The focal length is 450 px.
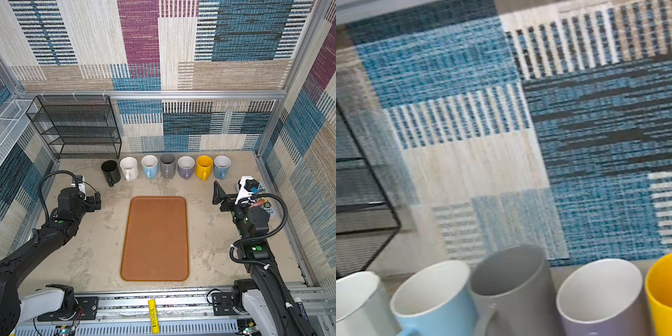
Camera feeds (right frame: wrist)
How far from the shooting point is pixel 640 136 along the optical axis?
21.94 inches

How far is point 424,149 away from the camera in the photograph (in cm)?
70.4

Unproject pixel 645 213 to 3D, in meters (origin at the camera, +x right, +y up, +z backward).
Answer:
(0.196, -0.060, -0.598)

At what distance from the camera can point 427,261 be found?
0.787m

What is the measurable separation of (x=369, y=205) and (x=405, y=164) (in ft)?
0.235

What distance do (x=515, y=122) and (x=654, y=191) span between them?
206 mm

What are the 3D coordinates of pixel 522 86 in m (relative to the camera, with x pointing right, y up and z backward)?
(0.029, 0.099, -0.598)

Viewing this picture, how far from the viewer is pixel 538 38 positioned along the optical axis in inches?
22.05

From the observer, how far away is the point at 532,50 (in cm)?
57.0

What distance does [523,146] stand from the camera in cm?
63.5

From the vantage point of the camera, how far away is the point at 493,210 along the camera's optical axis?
27.50 inches

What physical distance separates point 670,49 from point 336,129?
0.489 m

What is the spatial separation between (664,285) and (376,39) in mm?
472

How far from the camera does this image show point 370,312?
1.746 ft

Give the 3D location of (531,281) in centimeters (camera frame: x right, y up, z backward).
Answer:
(3.1, -10.2, -44.4)

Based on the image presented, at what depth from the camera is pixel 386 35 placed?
644mm
